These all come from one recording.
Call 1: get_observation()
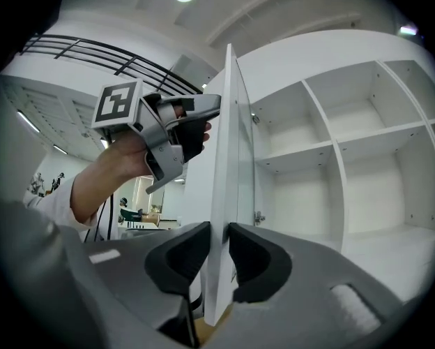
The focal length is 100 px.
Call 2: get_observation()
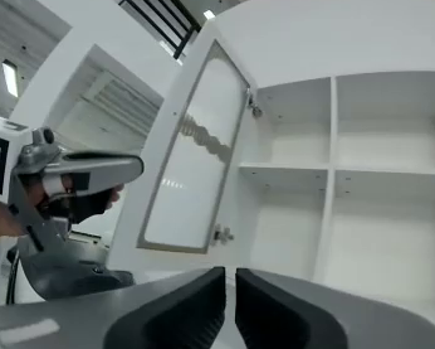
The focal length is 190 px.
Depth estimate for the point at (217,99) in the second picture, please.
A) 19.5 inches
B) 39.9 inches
A

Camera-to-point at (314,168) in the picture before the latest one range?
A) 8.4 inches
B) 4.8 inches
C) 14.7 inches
C

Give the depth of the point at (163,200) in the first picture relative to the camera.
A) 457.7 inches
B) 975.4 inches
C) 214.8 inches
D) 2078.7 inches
C

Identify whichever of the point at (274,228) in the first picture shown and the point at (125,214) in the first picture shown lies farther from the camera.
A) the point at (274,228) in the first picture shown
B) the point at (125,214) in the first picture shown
B

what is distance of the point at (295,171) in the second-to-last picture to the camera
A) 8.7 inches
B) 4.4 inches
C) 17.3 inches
C

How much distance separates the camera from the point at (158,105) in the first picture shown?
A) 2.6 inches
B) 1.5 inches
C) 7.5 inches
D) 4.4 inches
D

